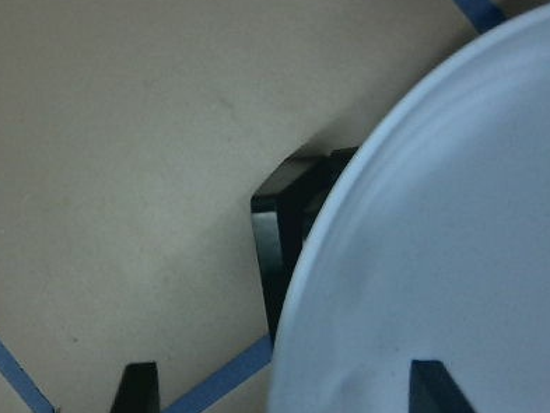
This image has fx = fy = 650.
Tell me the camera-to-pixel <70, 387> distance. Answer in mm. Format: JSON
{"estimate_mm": 273}
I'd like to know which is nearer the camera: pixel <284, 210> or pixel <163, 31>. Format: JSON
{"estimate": "pixel <284, 210>"}
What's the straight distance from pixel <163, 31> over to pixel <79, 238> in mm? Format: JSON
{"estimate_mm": 89}
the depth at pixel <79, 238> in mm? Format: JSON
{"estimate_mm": 259}
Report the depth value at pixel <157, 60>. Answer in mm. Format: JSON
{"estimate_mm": 239}
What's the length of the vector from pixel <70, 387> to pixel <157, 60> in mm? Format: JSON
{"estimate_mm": 141}
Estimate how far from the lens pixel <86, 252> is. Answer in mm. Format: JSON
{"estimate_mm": 259}
